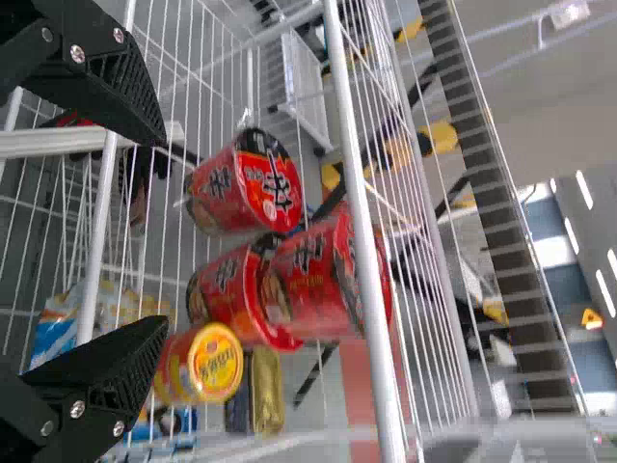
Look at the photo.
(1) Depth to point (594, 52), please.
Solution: 1376 mm.
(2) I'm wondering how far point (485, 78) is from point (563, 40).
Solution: Best guess: 283 mm.
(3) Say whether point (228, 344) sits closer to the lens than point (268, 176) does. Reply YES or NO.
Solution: YES
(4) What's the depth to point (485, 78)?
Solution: Looks like 1560 mm.
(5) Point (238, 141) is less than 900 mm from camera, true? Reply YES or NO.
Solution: YES
